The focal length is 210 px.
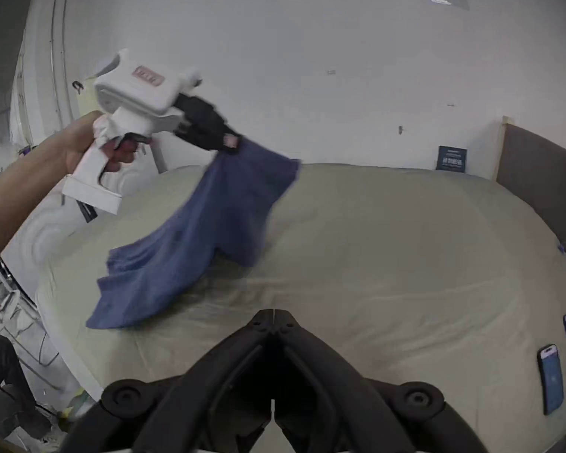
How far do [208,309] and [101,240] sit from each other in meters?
0.629

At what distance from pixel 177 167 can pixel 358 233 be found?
4.322 ft

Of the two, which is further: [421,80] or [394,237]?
[421,80]

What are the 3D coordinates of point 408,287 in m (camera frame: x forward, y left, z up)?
(0.368, -0.252, -0.123)

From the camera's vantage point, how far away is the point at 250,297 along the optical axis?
40.0cm

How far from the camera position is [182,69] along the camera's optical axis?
0.988 m

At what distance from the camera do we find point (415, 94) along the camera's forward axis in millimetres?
747

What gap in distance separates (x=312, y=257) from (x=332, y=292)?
110 mm

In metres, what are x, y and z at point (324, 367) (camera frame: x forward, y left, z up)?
(0.062, -0.015, -0.049)

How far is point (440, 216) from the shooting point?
541 millimetres

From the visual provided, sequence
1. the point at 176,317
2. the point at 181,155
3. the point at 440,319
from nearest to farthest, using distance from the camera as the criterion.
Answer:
the point at 440,319 → the point at 176,317 → the point at 181,155

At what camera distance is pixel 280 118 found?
1029mm

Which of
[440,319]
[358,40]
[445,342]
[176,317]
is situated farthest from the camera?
[358,40]

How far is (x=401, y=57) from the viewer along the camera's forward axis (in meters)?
0.669

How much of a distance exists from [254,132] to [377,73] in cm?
72.9

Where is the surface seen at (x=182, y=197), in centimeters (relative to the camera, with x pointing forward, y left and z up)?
(86.6, 44.7, 12.6)

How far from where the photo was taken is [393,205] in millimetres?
630

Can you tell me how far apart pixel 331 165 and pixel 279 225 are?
56.5 centimetres

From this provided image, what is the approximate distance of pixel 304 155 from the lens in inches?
43.36

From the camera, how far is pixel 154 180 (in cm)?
116.9

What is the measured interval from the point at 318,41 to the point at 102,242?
1.295 meters

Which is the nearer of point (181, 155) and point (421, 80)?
point (421, 80)

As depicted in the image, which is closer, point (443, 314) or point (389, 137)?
point (443, 314)
